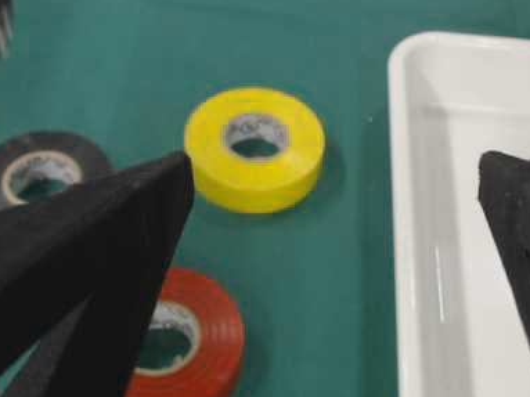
Operator: Quick check: width of the yellow roll?
(A) 3.8 cm (B) 6.9 cm
Robot: (B) 6.9 cm
Operator: How far into the scene is the yellow roll, counting from the camera?
(A) 47.5 cm (B) 25.4 cm
Robot: (A) 47.5 cm
